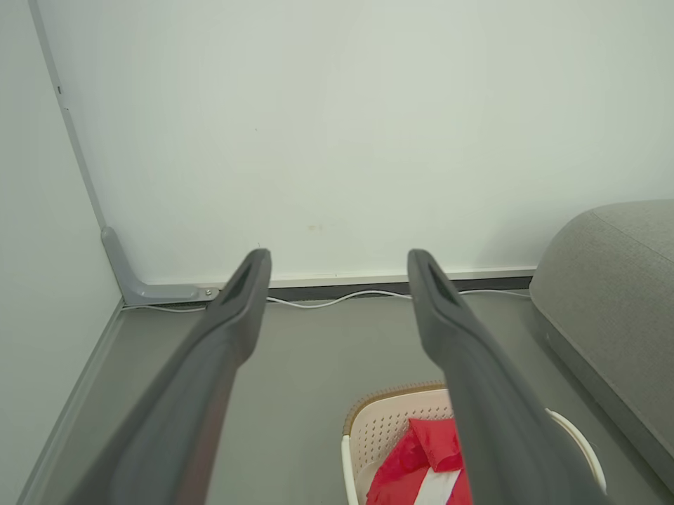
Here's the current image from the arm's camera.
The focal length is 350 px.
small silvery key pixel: Small silvery key not visible
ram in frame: Nope
